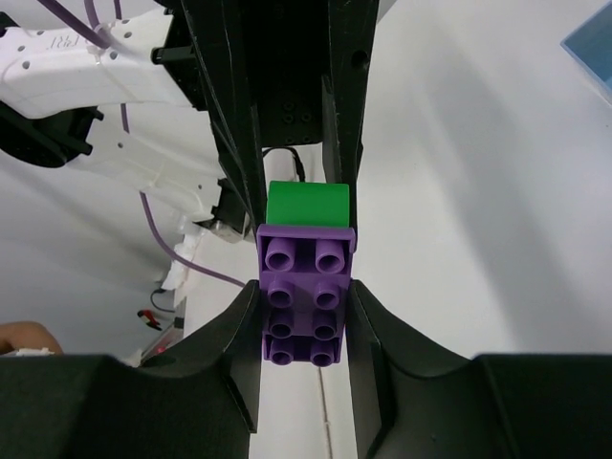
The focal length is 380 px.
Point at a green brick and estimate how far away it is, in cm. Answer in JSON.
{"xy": [296, 203], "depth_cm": 13.9}
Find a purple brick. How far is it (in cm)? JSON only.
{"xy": [304, 260], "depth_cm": 12.7}
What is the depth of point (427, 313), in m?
0.40
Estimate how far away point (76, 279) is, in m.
1.35
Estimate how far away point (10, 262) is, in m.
1.20
